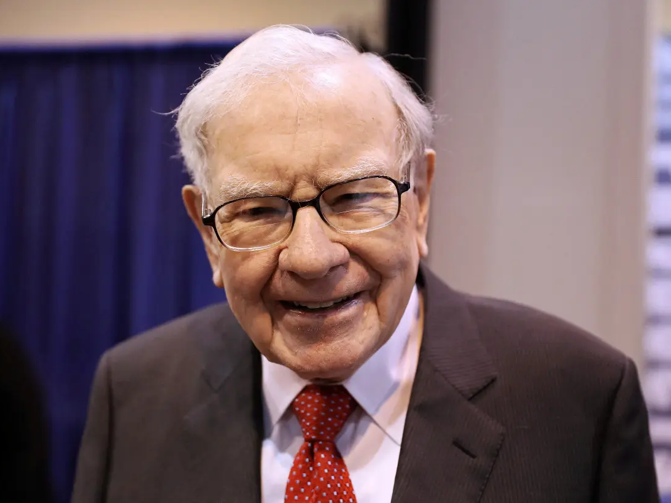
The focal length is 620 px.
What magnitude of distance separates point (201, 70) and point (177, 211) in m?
1.87

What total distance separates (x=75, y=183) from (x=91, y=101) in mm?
412

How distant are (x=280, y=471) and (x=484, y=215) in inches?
36.3

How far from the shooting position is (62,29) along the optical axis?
2943mm

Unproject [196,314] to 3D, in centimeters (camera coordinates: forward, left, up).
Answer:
(133, 30, -14)

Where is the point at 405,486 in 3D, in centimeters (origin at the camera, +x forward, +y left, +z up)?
(97, -11, -37)

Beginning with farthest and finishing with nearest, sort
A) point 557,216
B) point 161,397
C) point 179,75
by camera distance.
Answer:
point 179,75 > point 557,216 > point 161,397

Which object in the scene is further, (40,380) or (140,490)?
(40,380)

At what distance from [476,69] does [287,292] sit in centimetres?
103

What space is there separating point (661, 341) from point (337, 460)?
1797 millimetres

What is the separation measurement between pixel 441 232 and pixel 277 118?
0.91 m

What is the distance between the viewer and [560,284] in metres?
1.64

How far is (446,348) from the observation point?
109 cm

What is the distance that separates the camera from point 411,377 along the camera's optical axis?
111 cm

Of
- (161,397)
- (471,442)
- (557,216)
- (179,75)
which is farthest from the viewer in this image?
(179,75)

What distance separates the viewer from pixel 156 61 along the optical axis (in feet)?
9.74

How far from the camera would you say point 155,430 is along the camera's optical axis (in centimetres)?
117

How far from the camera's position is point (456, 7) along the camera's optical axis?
67.5 inches

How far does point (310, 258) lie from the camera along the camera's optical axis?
0.89 m

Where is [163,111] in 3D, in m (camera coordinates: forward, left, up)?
(2.99, 0.83, 0.67)

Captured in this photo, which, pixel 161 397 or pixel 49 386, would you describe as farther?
pixel 49 386

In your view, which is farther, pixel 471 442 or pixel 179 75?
pixel 179 75

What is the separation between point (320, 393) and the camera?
1.06 metres
